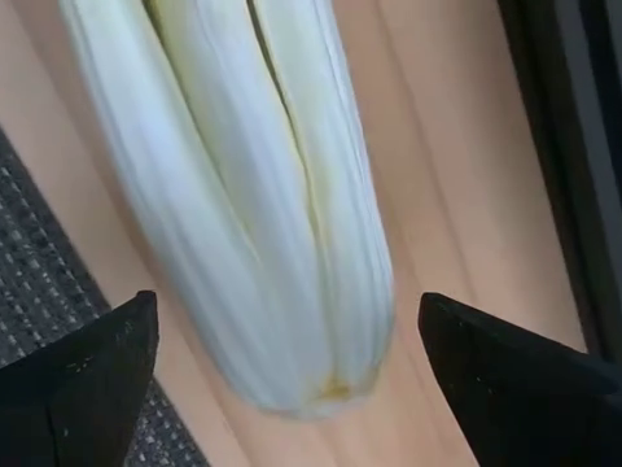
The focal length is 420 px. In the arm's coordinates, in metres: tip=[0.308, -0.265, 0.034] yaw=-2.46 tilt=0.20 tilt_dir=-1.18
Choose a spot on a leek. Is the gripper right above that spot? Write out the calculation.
Leek: at (246, 193)
Spot straight below the gripper: (295, 310)
Offset right in the picture: about -0.014 m
Offset up in the picture: about 0.031 m
Picture right, in the arm's axes = (cos(yaw), sin(yaw)) = (cos(-2.46), sin(-2.46)) = (-0.777, -0.630)
Picture up, in the arm's axes = (-sin(yaw), cos(yaw)) = (0.630, -0.777)
Move = offset right * picture right + offset up * picture up = -0.014 * (-0.777, -0.630) + 0.031 * (0.630, -0.777) = (0.030, -0.015) m
Goal = tip + move = (0.308, -0.265) + (0.030, -0.015) = (0.338, -0.280) m
Length of the move = sqrt(0.030^2 + (-0.015)^2) = 0.034 m
Lined up (within 0.02 m)? 0.034 >= 0.02, so no
